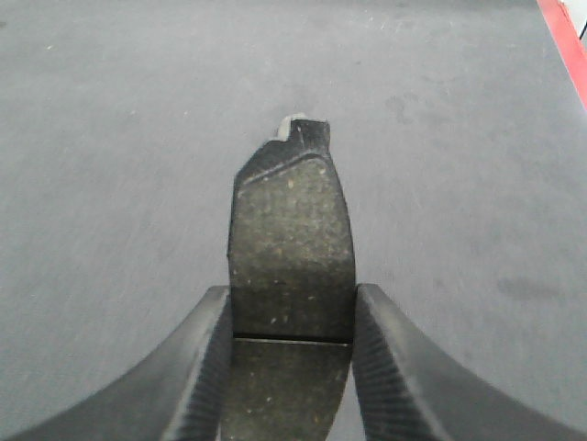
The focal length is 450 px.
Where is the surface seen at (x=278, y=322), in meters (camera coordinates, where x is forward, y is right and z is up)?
(0.121, -0.004, -0.031)

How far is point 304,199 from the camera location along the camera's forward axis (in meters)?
0.123

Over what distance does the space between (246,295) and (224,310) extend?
1.2cm

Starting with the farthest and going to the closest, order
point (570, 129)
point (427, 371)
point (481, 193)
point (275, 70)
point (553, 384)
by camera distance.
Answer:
point (275, 70) > point (570, 129) > point (481, 193) > point (553, 384) > point (427, 371)

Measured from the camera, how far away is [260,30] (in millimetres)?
583

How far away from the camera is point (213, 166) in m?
0.425

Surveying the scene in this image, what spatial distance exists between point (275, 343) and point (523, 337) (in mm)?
257

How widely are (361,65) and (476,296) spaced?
0.306m

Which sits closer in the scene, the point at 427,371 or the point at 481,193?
the point at 427,371

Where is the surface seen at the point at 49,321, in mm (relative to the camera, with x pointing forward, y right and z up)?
(327, -173, -82)

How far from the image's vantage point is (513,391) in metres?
0.290

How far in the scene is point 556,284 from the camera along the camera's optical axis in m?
0.340

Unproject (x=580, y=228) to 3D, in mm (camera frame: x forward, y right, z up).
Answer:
(373, 234, -18)

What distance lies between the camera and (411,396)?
0.237 feet

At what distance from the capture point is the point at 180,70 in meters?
0.528

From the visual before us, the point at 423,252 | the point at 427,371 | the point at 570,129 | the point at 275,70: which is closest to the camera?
the point at 427,371

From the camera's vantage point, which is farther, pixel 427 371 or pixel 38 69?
pixel 38 69

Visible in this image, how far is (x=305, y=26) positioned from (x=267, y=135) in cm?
21.8

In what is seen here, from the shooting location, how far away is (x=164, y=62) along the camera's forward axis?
1.761 feet

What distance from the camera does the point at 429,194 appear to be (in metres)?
0.399

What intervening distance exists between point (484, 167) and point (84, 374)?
36.5 cm

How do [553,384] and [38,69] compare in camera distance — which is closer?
[553,384]
